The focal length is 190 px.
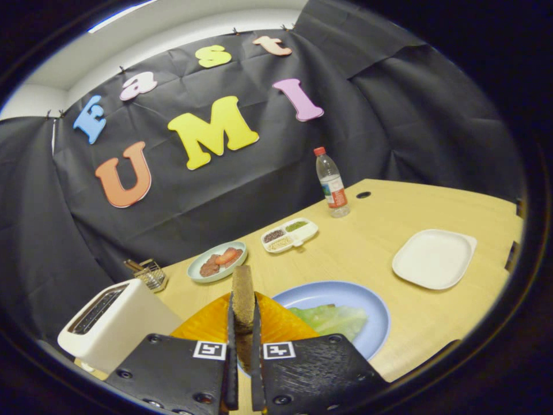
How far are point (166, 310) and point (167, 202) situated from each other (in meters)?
0.634

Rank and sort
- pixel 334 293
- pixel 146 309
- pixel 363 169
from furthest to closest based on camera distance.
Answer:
pixel 363 169 → pixel 334 293 → pixel 146 309

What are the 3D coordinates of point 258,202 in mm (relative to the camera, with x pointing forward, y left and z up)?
(815, 79, 25)

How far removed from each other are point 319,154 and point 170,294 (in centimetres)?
63.1

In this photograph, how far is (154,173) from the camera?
2.245 feet

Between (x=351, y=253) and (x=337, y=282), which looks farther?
(x=351, y=253)

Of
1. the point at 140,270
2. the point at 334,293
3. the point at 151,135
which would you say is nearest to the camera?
the point at 334,293

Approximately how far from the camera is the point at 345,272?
0.313m

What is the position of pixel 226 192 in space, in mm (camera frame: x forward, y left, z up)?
(774, 215, 76)

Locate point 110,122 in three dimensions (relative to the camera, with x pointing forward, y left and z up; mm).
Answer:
(557, 834, 530)

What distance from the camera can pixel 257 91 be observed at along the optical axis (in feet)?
2.461

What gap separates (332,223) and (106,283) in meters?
1.053

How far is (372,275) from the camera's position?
0.888 ft

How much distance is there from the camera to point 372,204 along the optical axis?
54.9 centimetres

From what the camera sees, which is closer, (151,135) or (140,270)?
(140,270)

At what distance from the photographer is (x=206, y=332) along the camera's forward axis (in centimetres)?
7.1

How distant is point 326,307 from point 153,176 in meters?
0.837

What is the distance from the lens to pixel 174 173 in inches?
28.03

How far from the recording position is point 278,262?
435 mm

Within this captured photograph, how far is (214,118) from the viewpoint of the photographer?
727 mm

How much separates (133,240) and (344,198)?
89.7 centimetres

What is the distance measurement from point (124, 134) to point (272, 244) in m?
0.905

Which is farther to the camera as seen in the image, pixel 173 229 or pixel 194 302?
pixel 173 229
